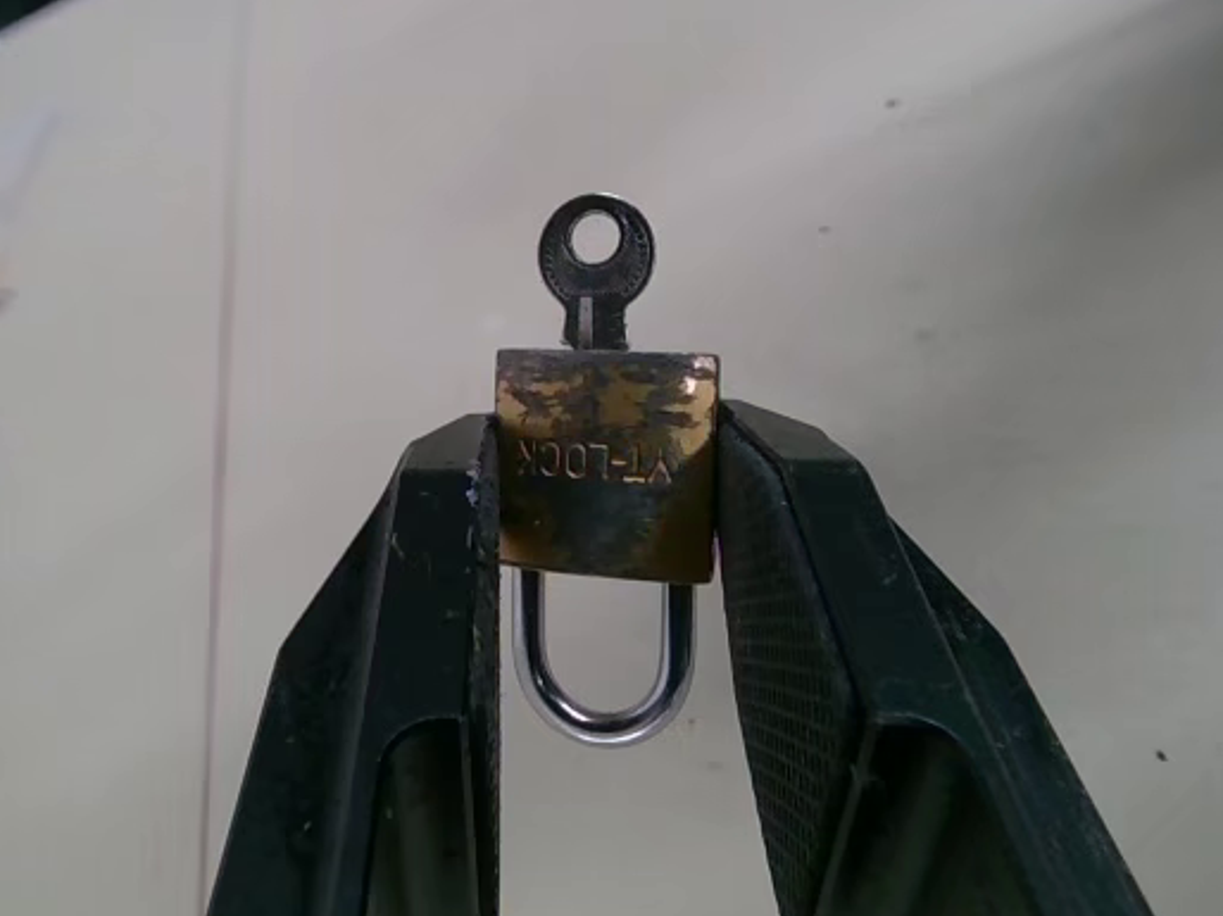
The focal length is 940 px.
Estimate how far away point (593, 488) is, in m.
0.096
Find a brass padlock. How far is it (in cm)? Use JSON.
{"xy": [607, 462], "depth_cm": 9.5}
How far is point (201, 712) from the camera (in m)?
0.253
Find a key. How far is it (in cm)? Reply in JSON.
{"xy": [598, 265], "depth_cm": 10.7}
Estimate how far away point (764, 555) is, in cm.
7.6
